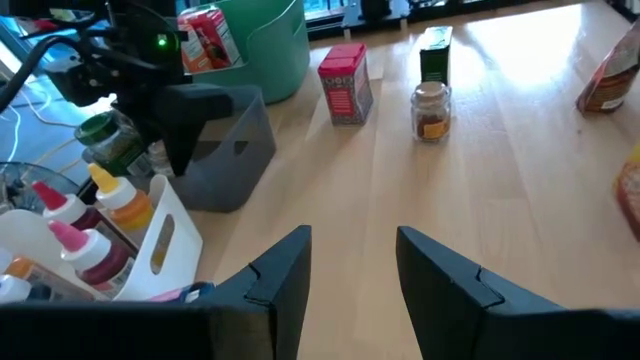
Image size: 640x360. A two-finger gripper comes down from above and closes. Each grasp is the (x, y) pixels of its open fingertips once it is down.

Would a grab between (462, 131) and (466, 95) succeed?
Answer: No

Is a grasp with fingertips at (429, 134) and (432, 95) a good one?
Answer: Yes

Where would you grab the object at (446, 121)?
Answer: [[403, 108], [460, 118]]

